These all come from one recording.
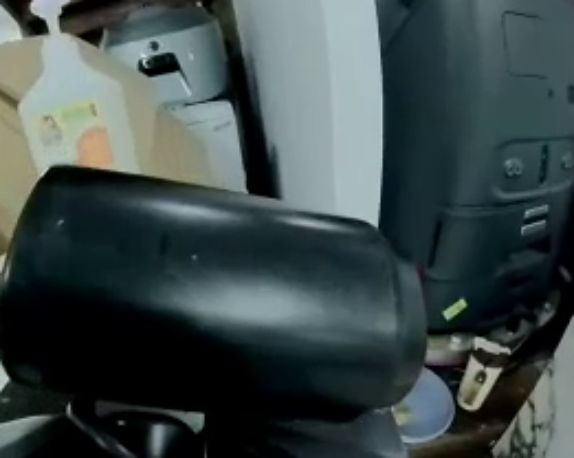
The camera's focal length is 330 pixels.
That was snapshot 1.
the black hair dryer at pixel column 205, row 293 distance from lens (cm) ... 7.2
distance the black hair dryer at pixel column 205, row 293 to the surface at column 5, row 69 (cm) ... 40.3
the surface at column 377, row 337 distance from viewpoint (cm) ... 8.6
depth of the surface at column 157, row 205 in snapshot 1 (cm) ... 7.6
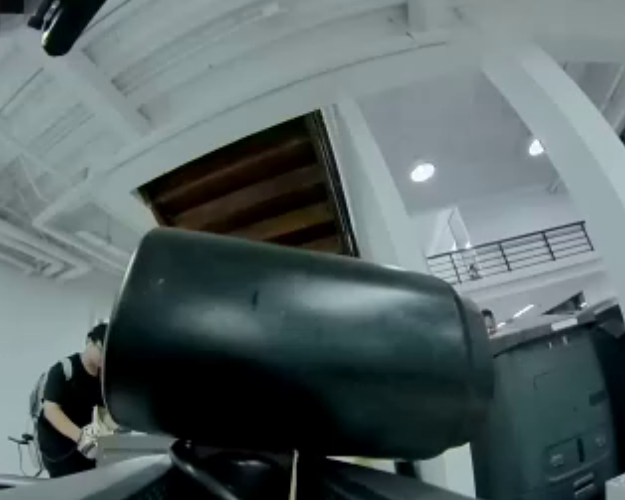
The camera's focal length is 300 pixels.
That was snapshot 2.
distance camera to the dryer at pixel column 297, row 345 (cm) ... 7.3
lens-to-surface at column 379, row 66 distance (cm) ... 152.0
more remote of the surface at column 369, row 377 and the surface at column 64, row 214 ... surface at column 64, row 214
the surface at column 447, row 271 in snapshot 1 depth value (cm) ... 83.0
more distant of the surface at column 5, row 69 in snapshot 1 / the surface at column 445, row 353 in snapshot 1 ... surface at column 445, row 353 in snapshot 1
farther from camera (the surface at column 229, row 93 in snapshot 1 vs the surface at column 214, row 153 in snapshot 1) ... surface at column 229, row 93 in snapshot 1
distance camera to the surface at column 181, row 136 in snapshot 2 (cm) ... 159.0
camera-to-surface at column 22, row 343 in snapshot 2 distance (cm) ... 174.3
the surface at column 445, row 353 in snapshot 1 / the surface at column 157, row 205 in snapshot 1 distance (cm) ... 99.2
